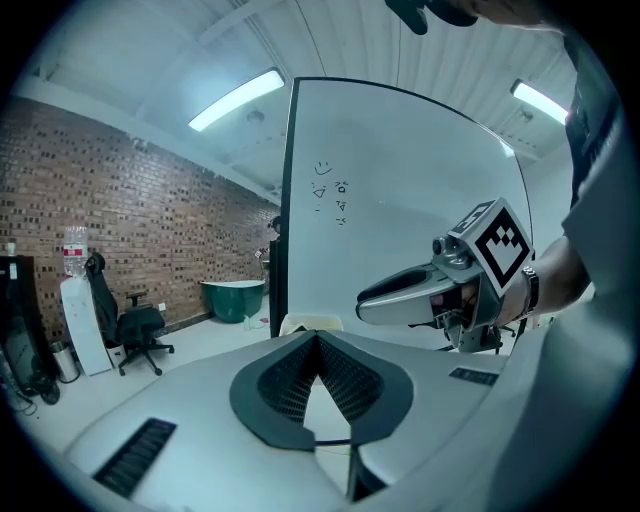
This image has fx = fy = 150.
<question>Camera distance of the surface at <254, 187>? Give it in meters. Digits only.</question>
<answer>3.25</answer>
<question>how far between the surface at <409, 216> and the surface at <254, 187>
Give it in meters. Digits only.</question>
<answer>3.70</answer>
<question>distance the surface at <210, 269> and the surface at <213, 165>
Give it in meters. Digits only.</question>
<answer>1.81</answer>
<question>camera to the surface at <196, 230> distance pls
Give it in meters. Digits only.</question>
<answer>1.93</answer>
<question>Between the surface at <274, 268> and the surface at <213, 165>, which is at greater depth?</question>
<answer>surface at <213, 165></answer>
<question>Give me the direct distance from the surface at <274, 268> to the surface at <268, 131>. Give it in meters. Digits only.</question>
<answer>2.64</answer>
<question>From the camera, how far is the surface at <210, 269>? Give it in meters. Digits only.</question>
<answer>2.18</answer>
